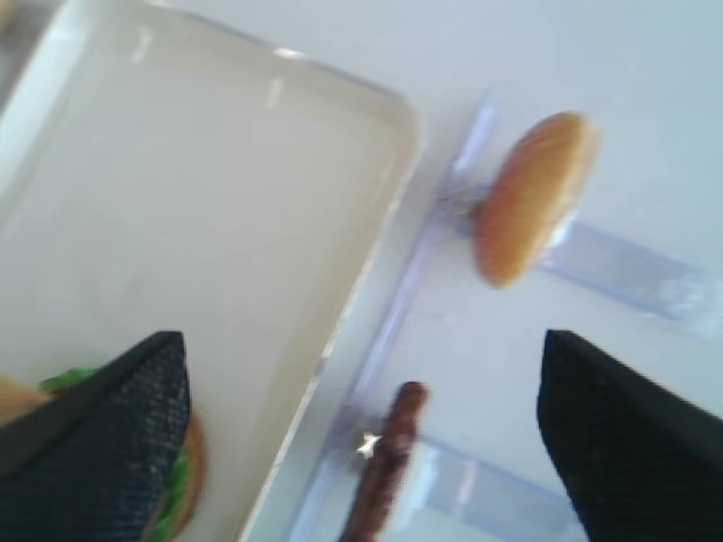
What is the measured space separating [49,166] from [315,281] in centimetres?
18.7

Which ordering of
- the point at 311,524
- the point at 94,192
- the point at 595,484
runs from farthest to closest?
the point at 94,192
the point at 311,524
the point at 595,484

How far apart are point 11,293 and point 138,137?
4.91 inches

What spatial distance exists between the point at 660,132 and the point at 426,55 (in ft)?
0.481

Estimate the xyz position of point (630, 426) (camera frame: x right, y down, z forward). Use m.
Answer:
(0.041, 0.027, 0.086)

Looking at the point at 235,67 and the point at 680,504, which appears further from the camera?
the point at 235,67

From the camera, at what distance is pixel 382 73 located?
344 mm

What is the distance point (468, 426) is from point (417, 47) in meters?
0.231

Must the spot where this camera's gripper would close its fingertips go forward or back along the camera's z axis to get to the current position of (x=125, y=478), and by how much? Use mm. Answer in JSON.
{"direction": "back", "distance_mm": 28}

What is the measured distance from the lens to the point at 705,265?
0.322 meters

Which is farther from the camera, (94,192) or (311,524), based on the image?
(94,192)

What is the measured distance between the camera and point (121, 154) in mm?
352

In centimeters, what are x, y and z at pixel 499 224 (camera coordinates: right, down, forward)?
(6.5, -1.4, 26.6)

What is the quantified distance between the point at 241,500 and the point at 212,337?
0.097 metres

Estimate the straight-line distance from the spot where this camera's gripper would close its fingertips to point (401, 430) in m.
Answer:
0.134

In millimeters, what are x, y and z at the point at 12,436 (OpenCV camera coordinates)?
(-49, 25, 77)

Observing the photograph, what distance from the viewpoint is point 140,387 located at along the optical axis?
9.8cm

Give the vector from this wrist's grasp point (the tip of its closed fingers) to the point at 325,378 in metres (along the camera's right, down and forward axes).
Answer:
(-0.023, 0.050, 0.208)

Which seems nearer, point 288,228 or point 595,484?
point 595,484

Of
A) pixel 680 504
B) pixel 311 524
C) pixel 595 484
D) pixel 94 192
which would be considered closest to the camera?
pixel 680 504

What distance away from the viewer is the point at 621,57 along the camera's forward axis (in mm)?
334

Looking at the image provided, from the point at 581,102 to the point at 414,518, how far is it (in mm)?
265

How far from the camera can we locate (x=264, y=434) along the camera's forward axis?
0.329 metres

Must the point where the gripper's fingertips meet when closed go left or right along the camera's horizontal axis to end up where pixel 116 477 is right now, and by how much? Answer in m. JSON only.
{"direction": "left", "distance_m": 0.040}

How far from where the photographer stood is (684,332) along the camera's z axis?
12.60 inches

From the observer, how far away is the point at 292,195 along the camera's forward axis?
0.342 metres

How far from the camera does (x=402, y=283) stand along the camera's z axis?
33.4cm
